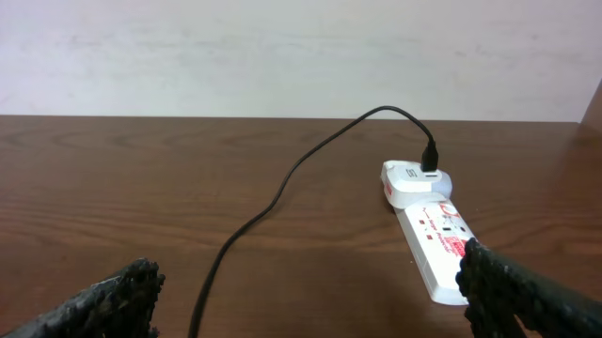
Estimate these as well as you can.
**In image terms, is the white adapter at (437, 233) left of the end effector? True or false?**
false

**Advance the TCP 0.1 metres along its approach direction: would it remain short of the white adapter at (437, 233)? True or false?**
true

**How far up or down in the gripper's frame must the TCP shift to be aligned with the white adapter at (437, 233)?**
down 0.116 metres

